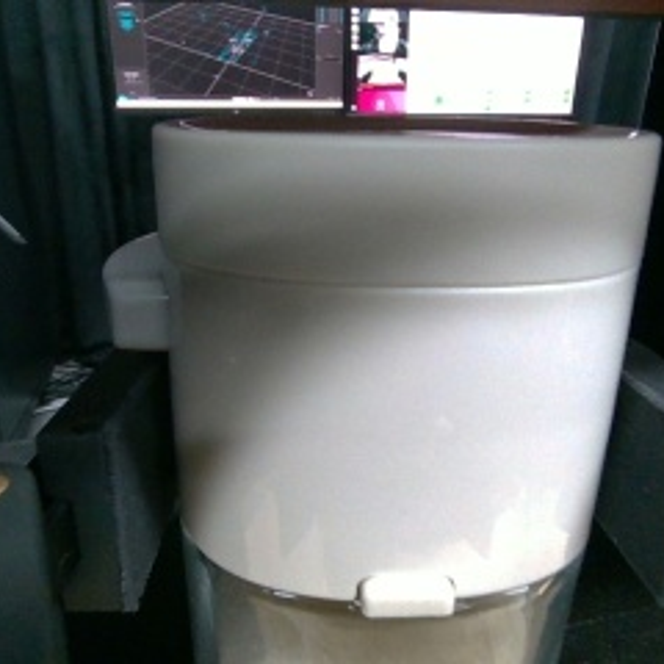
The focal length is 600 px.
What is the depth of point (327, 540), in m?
0.069
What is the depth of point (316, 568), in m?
0.071
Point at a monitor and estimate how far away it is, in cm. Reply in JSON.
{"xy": [208, 56], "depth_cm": 154.7}
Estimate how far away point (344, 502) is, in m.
0.068
